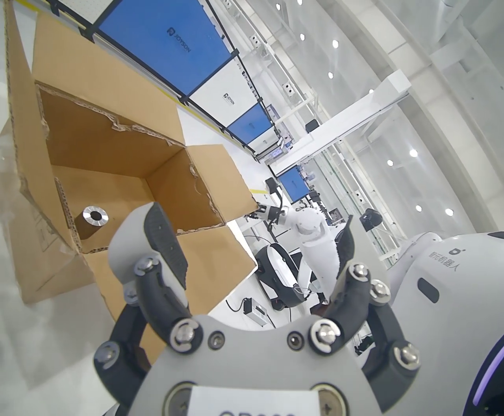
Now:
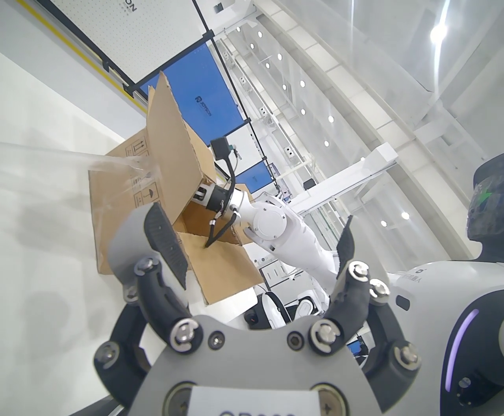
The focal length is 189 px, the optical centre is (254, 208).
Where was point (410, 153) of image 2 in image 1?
[424, 81]
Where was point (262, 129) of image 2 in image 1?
[255, 64]
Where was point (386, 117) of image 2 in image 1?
[400, 38]
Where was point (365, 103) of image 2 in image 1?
[375, 21]
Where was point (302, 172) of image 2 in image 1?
[304, 112]
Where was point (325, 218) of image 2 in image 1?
[329, 161]
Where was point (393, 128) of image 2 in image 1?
[407, 52]
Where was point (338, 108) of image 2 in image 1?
[343, 29]
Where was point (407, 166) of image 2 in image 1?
[420, 97]
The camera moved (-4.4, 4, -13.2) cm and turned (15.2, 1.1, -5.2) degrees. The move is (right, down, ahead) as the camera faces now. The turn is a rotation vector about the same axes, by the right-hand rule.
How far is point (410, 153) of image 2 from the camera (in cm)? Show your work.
Match in image 1: (424, 81)
Lens distortion: too large to triangulate
Depth by eye ≈ 421.3 cm
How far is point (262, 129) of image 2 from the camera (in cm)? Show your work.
Match in image 1: (255, 64)
Lens distortion: small
Without the rotation = (255, 64) rotated by (-15.2, -1.1, 5.2) degrees = (261, 132)
Shift in y = 132 - 129 = 3 px, too small to triangulate
Depth by eye ≈ 684.4 cm
